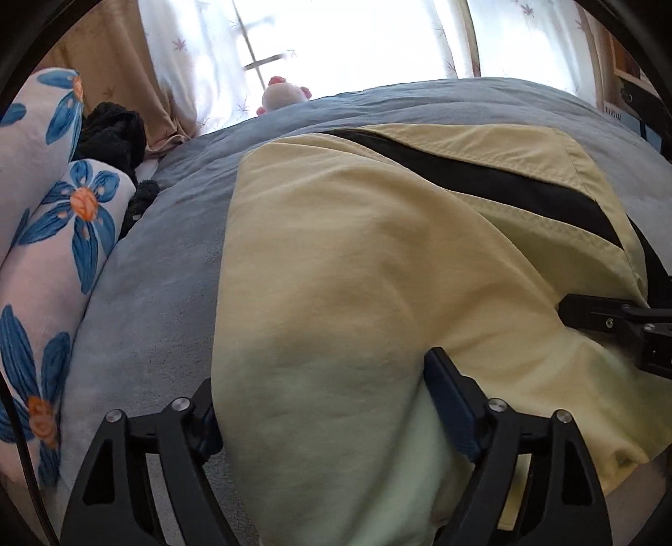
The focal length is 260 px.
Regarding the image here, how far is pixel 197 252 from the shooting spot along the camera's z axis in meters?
0.214

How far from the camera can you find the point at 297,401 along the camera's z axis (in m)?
0.069

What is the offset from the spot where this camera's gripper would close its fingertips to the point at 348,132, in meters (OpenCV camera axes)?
(0.010, -0.140, 0.027)

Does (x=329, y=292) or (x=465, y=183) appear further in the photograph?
(x=465, y=183)

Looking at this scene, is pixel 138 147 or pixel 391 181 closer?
pixel 391 181

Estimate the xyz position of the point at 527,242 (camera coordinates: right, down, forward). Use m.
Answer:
(0.093, -0.020, 0.098)

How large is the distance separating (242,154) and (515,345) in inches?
16.95

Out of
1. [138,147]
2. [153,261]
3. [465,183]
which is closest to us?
[465,183]

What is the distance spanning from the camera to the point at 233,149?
16.36 inches

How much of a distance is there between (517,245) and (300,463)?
12.9 centimetres

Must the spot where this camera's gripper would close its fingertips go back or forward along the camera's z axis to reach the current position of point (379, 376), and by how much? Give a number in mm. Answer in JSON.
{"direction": "back", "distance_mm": 54}

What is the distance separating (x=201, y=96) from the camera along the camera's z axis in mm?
625

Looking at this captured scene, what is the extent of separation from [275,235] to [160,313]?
154 mm

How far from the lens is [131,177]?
476 millimetres

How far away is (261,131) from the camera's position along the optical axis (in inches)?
17.62

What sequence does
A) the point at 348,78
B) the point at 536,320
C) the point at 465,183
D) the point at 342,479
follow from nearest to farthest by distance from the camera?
the point at 342,479, the point at 536,320, the point at 465,183, the point at 348,78

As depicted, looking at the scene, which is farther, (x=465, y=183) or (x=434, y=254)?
(x=465, y=183)

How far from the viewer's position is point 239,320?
3.14 inches

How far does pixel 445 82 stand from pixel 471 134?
0.640 meters

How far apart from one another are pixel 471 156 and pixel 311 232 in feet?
0.368

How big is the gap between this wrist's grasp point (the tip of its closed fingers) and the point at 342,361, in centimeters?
5.8

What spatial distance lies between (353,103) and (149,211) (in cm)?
46.4

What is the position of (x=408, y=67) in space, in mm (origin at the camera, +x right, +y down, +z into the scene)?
(248, -726, 610)

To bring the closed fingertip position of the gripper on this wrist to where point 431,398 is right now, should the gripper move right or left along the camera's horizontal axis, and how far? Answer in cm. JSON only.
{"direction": "right", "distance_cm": 3.7}

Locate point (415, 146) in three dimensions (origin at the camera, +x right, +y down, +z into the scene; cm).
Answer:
(5.1, -8.7, 14.1)

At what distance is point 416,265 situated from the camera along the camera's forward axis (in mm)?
95

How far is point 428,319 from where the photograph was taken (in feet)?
0.311
